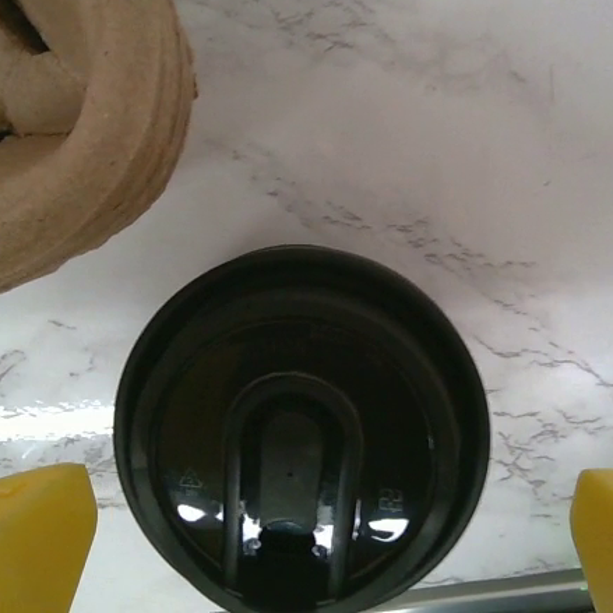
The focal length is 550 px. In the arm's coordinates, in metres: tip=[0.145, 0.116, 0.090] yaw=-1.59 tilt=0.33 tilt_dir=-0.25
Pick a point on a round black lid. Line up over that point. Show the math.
Round black lid: at (305, 432)
Spot straight below the gripper: (324, 431)
Error right in the picture ~ -0.005 m
Error up in the picture ~ 0.000 m
Picture right, in the arm's axes = (cos(yaw), sin(yaw)) = (cos(-1.59), sin(-1.59)) = (-0.019, -1.000)
Picture up, in the arm's axes = (-sin(yaw), cos(yaw)) = (1.000, -0.019)
Move = error right * picture right + error up * picture up = -0.005 * (-0.019, -1.000) + 0.000 * (1.000, -0.019) = (0.000, 0.005) m
Goal = tip + move = (0.145, 0.116) + (0.000, 0.005) = (0.145, 0.121) m
Distance to move = sqrt(0.000**2 + 0.005**2) = 0.005 m
Lined up before moving (within 0.02 m)? 0.005 < 0.02, so yes
